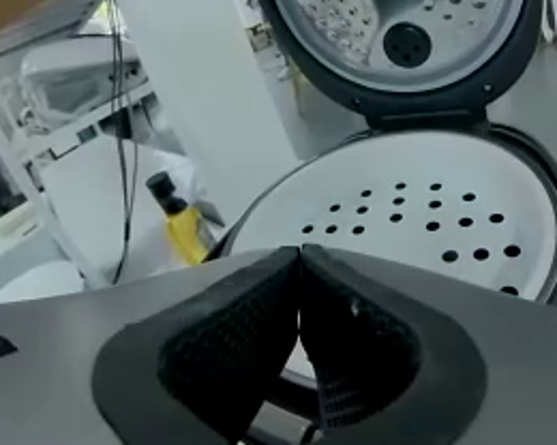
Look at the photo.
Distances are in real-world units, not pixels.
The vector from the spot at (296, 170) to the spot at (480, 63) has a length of 20.2cm.
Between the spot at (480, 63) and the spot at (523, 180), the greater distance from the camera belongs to the spot at (480, 63).
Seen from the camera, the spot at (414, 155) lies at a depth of 29.1cm.
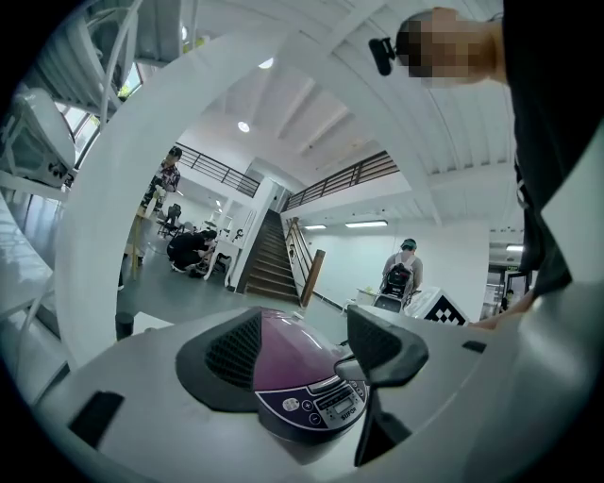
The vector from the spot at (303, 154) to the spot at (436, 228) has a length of 690.4cm.
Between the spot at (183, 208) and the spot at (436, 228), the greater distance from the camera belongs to the spot at (183, 208).
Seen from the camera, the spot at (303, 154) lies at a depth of 689.5cm.
